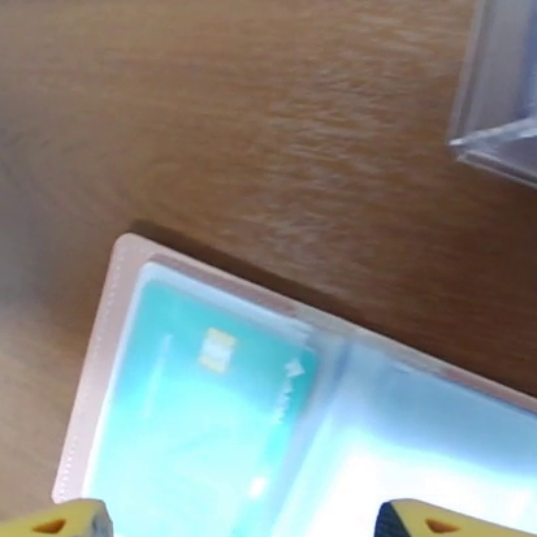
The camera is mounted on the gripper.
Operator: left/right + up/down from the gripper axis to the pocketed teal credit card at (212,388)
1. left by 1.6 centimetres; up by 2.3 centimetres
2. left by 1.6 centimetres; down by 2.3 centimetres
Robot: 2
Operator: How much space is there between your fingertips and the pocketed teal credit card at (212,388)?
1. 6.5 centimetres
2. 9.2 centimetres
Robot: 1
